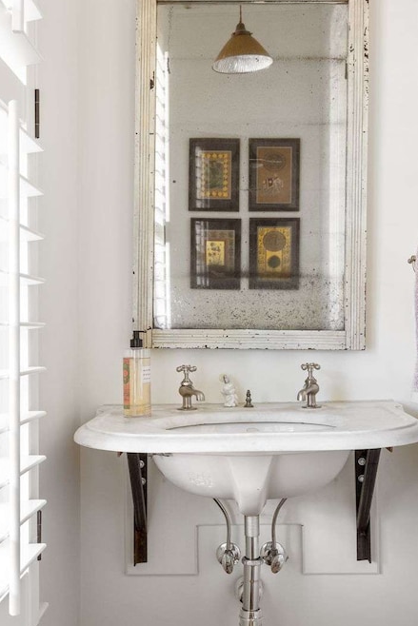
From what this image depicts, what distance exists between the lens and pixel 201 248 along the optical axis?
5.29 ft

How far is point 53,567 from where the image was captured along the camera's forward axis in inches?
53.5

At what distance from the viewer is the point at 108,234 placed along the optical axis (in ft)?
5.39

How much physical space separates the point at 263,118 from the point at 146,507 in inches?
38.6

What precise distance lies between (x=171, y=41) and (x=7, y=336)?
0.88m

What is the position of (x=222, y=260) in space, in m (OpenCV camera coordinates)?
(0.03, -0.13, 1.61)

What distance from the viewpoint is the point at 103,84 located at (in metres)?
1.66

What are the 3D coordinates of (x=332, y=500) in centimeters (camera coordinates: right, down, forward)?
(30, 46, 159)

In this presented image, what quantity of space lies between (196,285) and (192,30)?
617 mm

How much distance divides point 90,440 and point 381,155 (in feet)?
3.23

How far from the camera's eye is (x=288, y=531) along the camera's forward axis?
1.59m

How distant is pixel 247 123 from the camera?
1626 mm

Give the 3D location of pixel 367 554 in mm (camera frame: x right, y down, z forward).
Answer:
(373, 570, 1535)

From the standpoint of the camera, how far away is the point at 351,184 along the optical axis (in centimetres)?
161

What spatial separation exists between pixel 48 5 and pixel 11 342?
854 millimetres

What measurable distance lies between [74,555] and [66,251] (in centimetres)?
71

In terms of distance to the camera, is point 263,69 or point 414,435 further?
point 263,69

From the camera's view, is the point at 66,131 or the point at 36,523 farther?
the point at 66,131

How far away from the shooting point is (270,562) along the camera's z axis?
1.48 metres

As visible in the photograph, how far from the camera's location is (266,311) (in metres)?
1.60

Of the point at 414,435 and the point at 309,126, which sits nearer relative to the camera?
the point at 414,435
